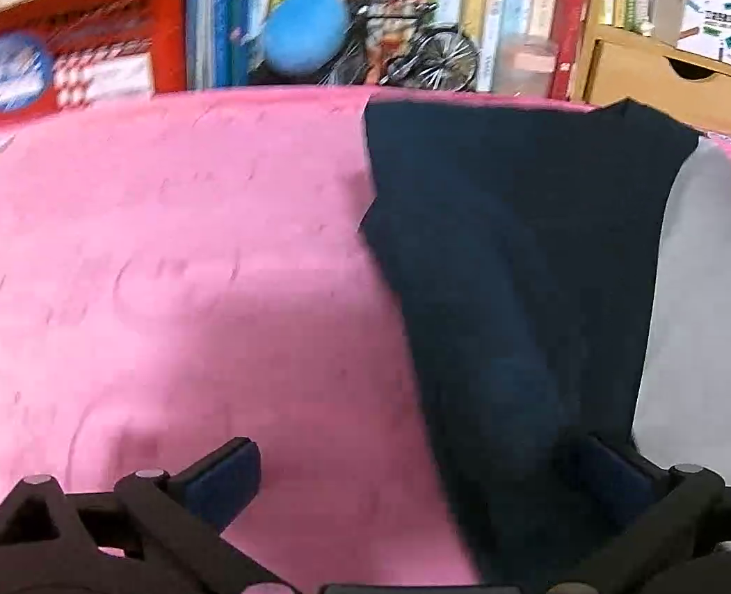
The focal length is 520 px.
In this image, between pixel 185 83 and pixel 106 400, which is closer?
pixel 106 400

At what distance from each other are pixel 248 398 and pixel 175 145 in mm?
234

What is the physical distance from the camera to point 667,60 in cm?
40.7

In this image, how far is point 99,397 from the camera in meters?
0.164

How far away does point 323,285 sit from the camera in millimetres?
216

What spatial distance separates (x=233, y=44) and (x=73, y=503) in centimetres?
41.0

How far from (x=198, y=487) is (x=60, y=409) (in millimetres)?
90

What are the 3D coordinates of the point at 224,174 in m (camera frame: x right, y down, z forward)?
(-0.085, -0.073, 0.296)

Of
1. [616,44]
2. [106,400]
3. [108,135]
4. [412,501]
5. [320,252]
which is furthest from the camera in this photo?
[616,44]

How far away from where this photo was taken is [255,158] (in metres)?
0.314

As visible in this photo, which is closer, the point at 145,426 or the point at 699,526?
the point at 699,526

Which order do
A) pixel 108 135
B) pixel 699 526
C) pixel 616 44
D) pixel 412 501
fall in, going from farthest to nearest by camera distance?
pixel 616 44 > pixel 108 135 > pixel 412 501 > pixel 699 526

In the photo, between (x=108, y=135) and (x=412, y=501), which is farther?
(x=108, y=135)

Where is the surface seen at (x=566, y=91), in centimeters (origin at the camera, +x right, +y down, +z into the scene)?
(18.5, -19.8, 44.1)

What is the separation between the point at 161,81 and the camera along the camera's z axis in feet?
1.288

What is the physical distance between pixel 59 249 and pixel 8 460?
0.129 meters

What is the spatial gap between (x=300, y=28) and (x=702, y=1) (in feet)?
1.250

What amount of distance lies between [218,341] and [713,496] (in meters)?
0.165

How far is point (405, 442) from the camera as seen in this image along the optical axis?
0.511ft

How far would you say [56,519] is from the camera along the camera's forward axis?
7.0 cm

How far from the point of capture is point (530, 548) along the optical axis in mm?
116

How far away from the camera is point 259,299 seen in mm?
208

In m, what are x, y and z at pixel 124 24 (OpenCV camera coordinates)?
(-0.207, -0.227, 0.359)
